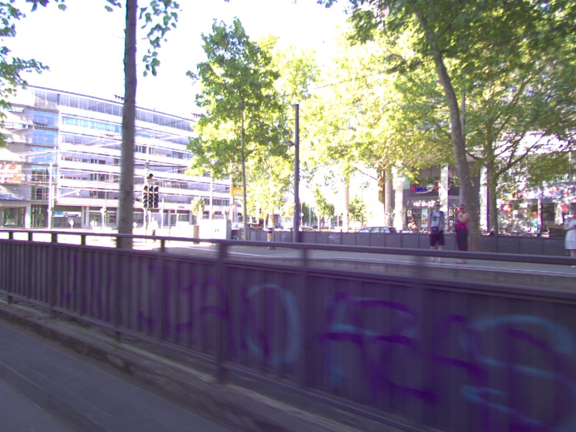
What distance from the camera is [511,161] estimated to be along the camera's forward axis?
102 feet

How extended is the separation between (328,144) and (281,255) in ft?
56.0

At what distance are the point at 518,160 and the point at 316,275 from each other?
25.7m

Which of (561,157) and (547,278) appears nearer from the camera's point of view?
(547,278)

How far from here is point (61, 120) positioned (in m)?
77.4

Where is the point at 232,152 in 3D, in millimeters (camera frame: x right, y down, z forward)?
(-2755, -3074, 21148)

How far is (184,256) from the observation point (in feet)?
61.2

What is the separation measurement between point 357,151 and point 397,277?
2571 centimetres

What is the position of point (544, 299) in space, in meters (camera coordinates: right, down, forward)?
(5.16, 1.63, 8.77)

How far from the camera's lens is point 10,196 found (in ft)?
237

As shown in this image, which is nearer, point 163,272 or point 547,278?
point 547,278

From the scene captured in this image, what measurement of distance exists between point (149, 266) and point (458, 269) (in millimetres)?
9538

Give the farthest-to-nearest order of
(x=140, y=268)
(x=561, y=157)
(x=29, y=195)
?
(x=29, y=195) → (x=561, y=157) → (x=140, y=268)

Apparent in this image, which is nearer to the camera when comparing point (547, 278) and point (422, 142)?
point (547, 278)

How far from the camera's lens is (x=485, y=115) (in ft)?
94.3

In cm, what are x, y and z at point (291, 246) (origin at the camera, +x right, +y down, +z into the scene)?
(15, 145, 2108)

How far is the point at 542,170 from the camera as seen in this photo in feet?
116

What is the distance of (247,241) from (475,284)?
13.2 metres

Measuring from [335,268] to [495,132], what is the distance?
1982 centimetres

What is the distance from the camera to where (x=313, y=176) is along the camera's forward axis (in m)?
41.6

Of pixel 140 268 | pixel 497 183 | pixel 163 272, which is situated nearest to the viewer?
pixel 163 272

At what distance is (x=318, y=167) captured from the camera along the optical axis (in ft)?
125

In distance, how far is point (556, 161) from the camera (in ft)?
108
